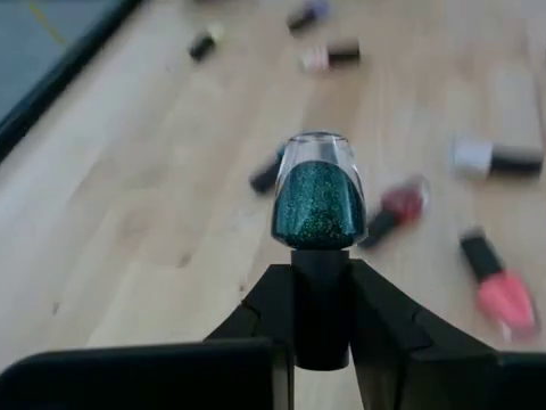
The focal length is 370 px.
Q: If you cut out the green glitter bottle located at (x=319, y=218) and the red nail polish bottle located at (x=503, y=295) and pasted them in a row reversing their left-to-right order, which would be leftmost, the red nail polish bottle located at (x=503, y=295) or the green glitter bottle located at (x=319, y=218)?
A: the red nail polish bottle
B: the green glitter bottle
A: A: the red nail polish bottle
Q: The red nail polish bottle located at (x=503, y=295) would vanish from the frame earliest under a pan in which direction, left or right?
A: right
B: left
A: B: left
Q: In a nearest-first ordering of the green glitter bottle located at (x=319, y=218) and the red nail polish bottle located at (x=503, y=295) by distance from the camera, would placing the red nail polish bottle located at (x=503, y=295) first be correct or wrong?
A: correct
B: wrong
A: B: wrong
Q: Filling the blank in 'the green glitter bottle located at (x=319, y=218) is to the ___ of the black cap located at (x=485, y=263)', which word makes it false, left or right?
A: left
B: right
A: B: right
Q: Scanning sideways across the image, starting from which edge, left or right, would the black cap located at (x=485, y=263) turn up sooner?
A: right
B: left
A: A: right
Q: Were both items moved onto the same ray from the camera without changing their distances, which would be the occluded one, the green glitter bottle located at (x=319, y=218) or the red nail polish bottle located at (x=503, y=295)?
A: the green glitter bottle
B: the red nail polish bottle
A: B: the red nail polish bottle
